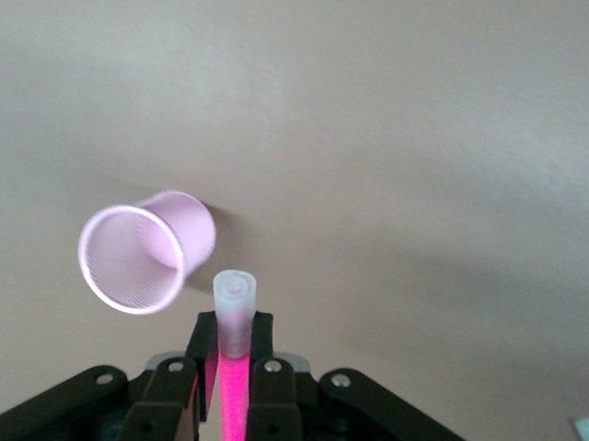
Q: Turning the photo upside down by spinning it 180 degrees, on which side would the pink cup appear, right or left?
Options: right | left
A: right
Q: If the robot turned its wrist camera as little as possible so that the pink cup just slipped out of view, would it turn right or left?
Options: right | left
A: right
